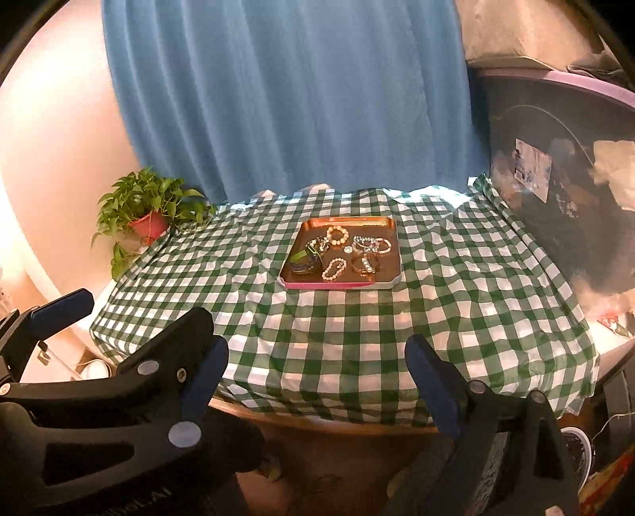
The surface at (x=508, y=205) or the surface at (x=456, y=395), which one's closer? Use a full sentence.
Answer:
Comparing the surface at (x=456, y=395) and the surface at (x=508, y=205), the smaller distance from the camera belongs to the surface at (x=456, y=395).
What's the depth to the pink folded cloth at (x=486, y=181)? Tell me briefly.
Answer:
I can't spot any pink folded cloth.
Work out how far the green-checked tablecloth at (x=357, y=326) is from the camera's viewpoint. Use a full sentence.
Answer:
From the lens, the green-checked tablecloth at (x=357, y=326) is about 40.3 centimeters away.
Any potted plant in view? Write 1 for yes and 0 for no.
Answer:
1
